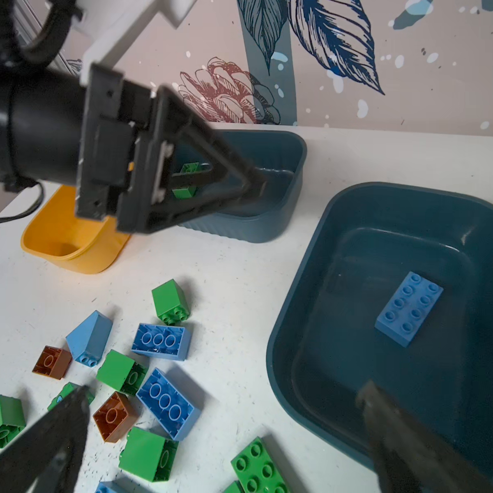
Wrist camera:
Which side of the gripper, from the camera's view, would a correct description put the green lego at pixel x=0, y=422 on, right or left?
left

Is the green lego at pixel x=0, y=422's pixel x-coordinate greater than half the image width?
no

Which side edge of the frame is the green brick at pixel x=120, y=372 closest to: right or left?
left

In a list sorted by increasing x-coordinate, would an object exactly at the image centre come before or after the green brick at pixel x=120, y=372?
after

